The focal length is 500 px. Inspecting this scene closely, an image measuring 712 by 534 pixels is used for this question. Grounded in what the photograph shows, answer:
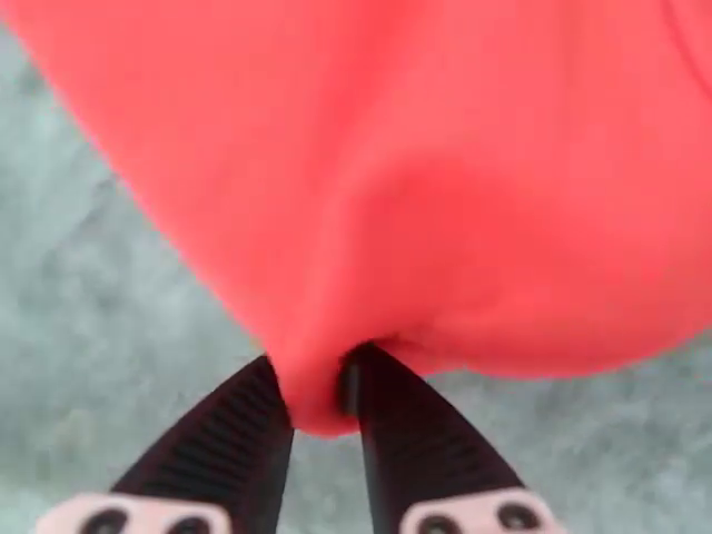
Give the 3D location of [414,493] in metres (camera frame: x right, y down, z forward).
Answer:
(0.010, 0.037, 0.082)

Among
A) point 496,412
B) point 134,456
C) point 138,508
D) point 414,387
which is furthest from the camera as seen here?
point 134,456

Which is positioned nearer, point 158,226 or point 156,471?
point 156,471

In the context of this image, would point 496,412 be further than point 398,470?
Yes

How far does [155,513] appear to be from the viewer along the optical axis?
0.232 ft

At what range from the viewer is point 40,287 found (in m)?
0.152

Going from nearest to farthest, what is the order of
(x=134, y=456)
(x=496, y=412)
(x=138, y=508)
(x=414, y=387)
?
(x=138, y=508), (x=414, y=387), (x=496, y=412), (x=134, y=456)

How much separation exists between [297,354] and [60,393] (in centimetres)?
10.6

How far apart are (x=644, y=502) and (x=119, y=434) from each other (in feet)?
0.574

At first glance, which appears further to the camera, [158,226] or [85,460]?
[85,460]

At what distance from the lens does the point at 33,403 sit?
0.596 feet

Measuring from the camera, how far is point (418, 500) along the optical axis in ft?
0.265

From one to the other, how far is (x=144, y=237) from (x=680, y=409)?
0.495 feet

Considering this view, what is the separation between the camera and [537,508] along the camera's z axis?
2.85 inches

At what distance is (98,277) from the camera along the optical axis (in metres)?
0.147

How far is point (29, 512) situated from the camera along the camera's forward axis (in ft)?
0.723

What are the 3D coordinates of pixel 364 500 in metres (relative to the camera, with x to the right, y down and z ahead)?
(0.005, 0.083, 0.178)

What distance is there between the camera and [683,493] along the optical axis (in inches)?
5.85

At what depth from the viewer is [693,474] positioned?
5.68 inches

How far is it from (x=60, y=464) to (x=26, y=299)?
81mm

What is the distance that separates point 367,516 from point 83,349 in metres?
0.113

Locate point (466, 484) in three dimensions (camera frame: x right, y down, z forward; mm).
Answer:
(19, 36, 83)
